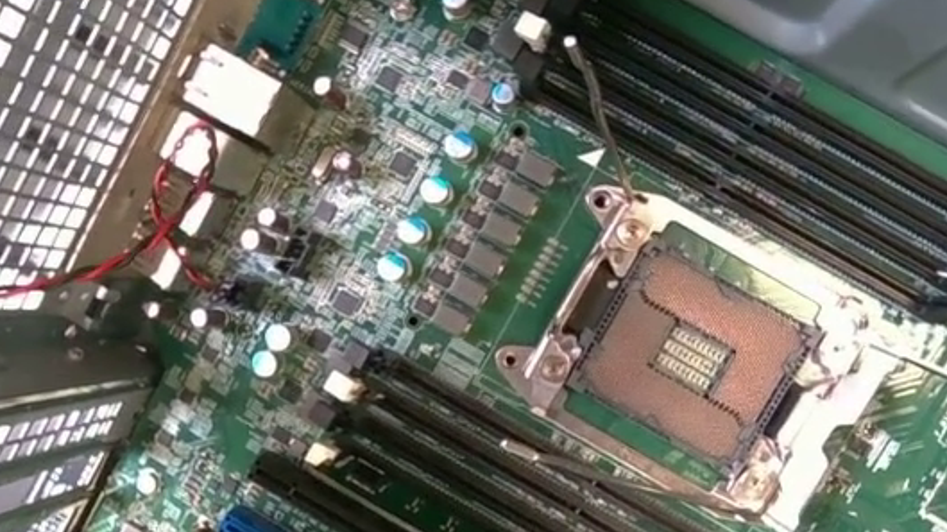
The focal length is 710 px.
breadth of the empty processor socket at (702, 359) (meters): 0.058
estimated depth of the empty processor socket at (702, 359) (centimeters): 21.6
